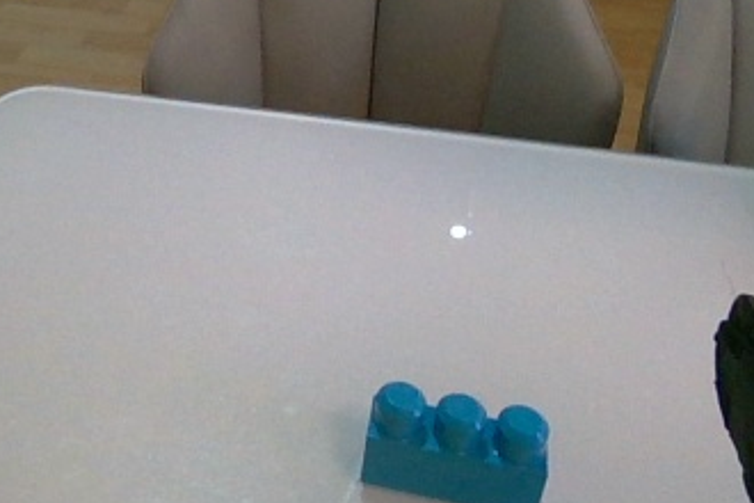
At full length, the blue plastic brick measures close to 9 centimeters.
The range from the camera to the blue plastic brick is 47 centimeters.
